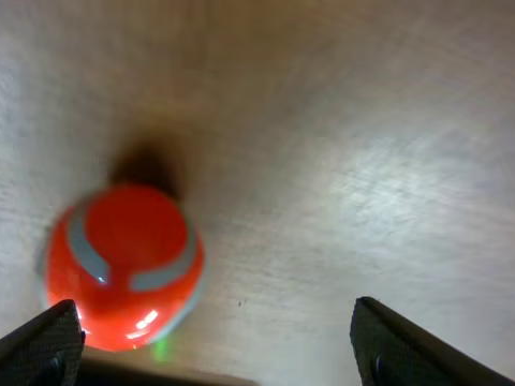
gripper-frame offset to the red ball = Left: 3 centimeters, up: 1 centimeter, forward: 2 centimeters.
